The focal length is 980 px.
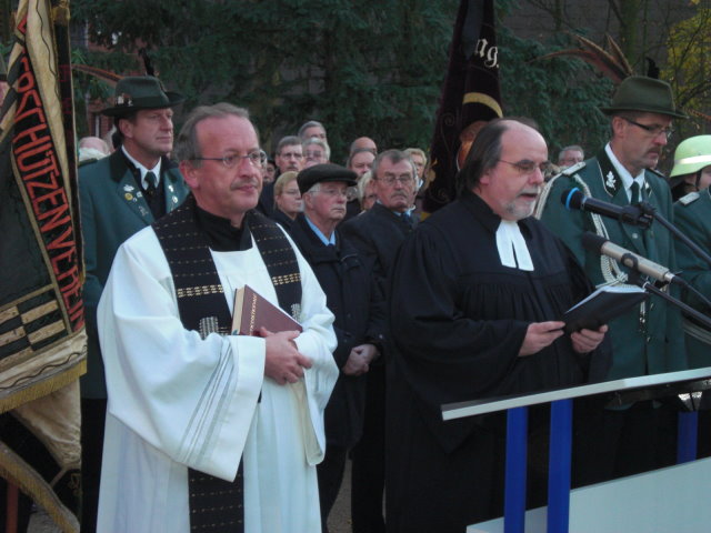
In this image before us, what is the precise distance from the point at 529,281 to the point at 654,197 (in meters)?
1.37

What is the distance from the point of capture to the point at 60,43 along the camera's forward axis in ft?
12.3

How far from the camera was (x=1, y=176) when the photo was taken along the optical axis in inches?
137

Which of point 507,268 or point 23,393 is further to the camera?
point 507,268

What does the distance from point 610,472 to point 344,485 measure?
2680mm

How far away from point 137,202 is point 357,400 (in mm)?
1579

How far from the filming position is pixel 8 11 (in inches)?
449

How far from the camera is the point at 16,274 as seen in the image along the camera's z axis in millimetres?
3498

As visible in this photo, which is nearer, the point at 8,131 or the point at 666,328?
the point at 8,131

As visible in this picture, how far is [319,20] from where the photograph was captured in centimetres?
1218

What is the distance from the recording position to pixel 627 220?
3711 mm

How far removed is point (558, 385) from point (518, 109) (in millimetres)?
10313

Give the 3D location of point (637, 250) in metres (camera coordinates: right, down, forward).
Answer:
(1.40, -0.08, 4.88)

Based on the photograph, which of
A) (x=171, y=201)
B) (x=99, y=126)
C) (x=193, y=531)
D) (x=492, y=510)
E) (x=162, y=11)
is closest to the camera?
(x=193, y=531)

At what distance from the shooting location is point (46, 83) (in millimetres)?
3643

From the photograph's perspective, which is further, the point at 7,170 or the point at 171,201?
the point at 171,201

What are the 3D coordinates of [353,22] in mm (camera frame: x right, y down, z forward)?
(-21, -3024, 12141)

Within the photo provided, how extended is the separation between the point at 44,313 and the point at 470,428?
173 cm

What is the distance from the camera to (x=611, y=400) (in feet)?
11.1

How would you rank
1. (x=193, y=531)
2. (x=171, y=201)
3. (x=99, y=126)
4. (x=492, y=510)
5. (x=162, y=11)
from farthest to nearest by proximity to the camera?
1. (x=99, y=126)
2. (x=162, y=11)
3. (x=171, y=201)
4. (x=492, y=510)
5. (x=193, y=531)

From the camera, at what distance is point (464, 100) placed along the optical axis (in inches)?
215

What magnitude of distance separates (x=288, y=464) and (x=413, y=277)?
3.21 ft

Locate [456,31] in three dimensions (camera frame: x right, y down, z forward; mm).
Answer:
(571, -1335, 5562)
